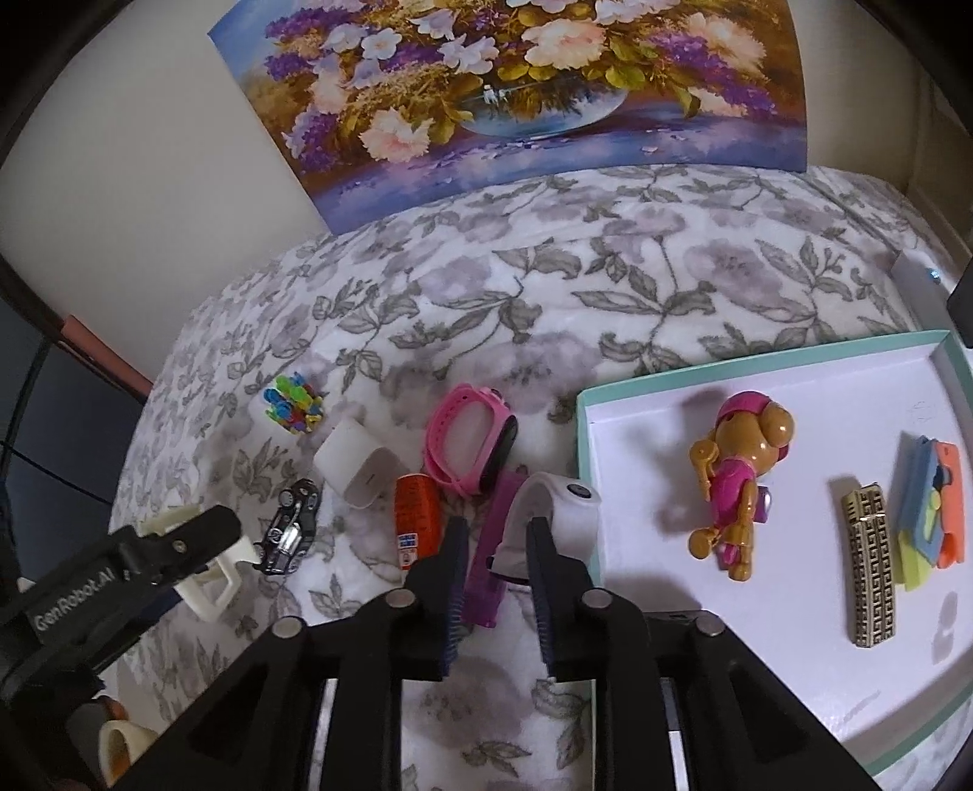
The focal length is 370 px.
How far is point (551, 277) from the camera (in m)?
0.252
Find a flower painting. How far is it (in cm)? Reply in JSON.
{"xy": [444, 130], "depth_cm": 29.6}
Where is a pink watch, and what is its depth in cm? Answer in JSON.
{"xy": [471, 432], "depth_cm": 22.2}
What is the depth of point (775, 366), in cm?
15.2
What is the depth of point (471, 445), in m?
0.219
